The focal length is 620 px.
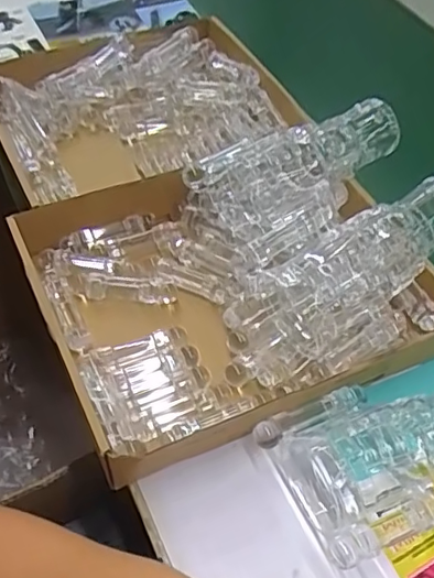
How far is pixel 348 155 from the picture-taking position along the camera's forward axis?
1.873 feet

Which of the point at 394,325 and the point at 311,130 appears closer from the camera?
the point at 394,325

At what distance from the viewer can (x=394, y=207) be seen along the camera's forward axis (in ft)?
1.662

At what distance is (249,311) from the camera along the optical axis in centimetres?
55.7

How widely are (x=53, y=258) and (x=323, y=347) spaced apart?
0.877 ft

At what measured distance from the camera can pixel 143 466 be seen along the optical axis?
42.9 cm

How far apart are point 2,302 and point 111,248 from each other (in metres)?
0.525

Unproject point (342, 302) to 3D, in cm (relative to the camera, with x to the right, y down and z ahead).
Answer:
(9.8, 1.2, 48.1)

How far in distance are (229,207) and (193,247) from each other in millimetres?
51

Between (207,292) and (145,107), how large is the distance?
291 millimetres

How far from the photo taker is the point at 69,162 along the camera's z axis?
2.457ft

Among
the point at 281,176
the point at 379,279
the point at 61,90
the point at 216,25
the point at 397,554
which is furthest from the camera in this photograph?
the point at 216,25

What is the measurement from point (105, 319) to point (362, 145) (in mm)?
284

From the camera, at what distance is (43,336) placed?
1.098m

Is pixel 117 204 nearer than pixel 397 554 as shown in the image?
No

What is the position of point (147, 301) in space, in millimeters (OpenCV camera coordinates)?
(-64, 13, 572)

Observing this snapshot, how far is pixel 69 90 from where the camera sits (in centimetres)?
77.2

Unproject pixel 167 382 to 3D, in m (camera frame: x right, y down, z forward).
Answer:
(-0.040, 0.077, 0.497)

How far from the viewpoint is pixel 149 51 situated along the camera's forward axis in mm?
780

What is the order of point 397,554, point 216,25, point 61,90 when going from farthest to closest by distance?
1. point 216,25
2. point 61,90
3. point 397,554

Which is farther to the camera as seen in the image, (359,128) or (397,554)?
(359,128)

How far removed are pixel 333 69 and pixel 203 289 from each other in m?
1.001

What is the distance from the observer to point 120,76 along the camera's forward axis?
794 mm
